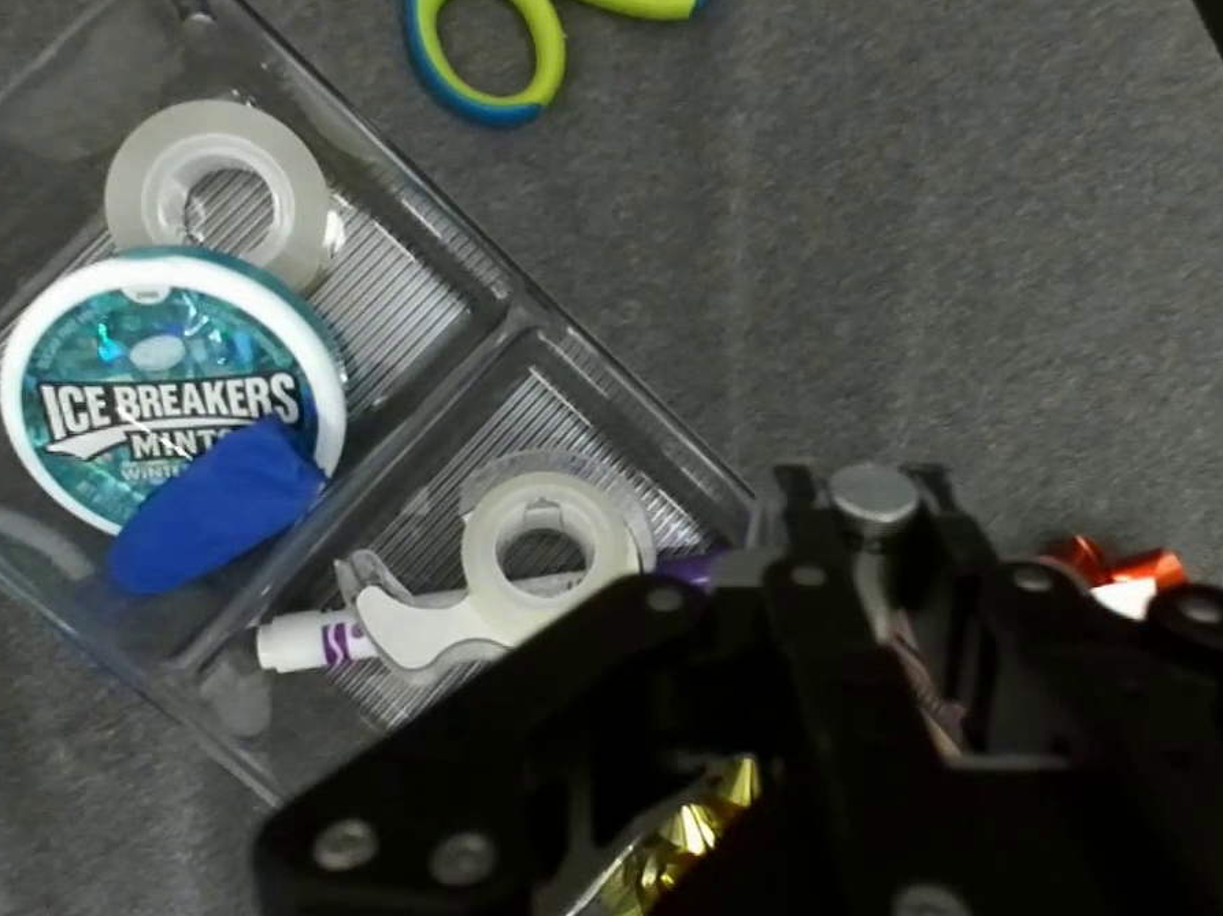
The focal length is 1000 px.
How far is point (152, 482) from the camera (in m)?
0.25
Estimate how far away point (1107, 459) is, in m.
0.35
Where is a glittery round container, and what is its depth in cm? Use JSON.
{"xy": [169, 349], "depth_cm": 24.0}
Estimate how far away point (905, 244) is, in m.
0.33
